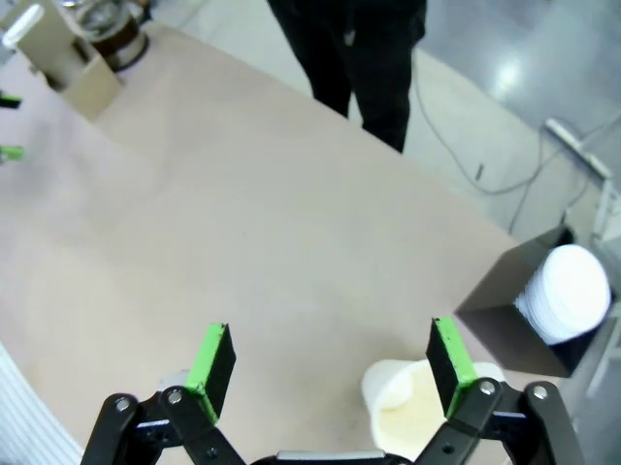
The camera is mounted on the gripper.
is the spot at (73, 397) more distant from the lens than the spot at (532, 63)
(Y/N)
Answer:
N.
More than 70cm between the camera and the spot at (110, 118)? (Y/N)
Answer:
N.
Taking depth into account, what's the distance between the spot at (276, 366) and the spot at (542, 141)?
Answer:
About 172.7cm.
Please report the distance between the lens and the spot at (228, 145).
Answer:
Maybe 45.5cm.
I need the actual distance from the spot at (397, 220) to the spot at (110, 118), not the on-screen one.
Answer:
Straight line: 45.5cm.
am i right that the spot at (397, 220) is further from camera than the spot at (542, 141)
(Y/N)
Answer:
N.
distance camera the spot at (276, 366)
Answer:
I'd say 39.4cm.
